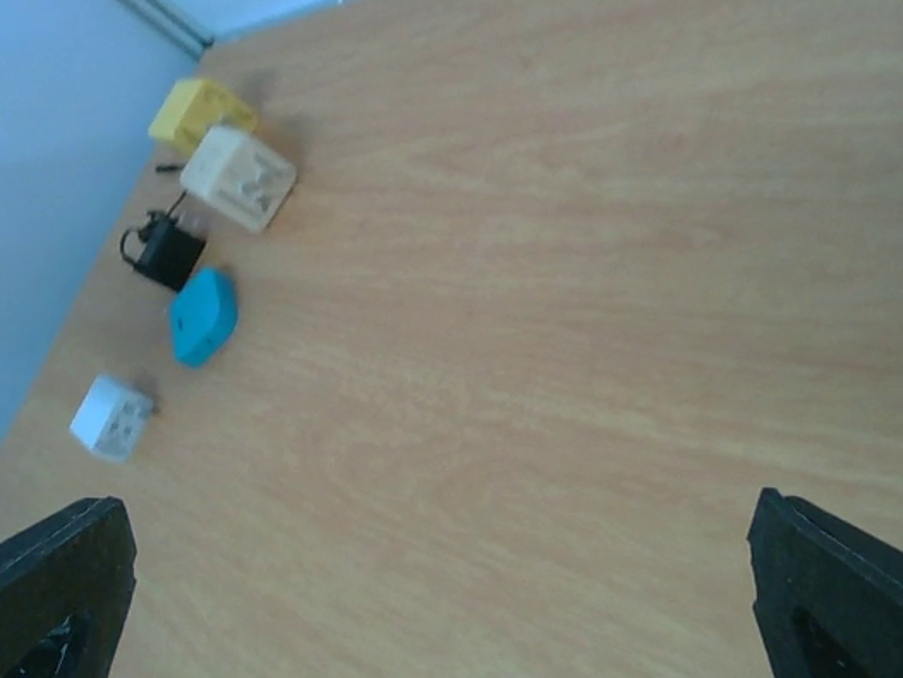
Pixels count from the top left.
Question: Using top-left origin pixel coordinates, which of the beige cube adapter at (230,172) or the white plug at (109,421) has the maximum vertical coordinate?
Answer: The white plug

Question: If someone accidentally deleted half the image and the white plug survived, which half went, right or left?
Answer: Right

